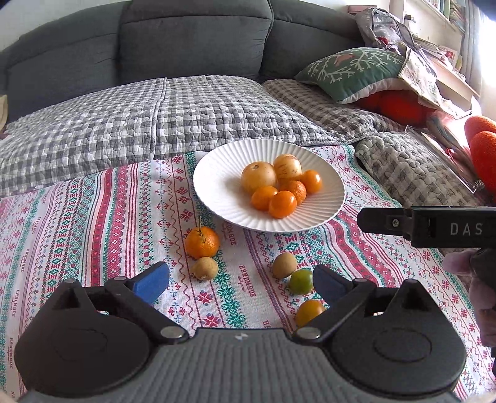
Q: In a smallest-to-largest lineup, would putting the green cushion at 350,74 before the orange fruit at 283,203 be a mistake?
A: yes
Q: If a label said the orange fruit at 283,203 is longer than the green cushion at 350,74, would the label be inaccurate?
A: yes
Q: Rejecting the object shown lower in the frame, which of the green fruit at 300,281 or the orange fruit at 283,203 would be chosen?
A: the orange fruit
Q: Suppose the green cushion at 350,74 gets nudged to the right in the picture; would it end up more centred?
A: no
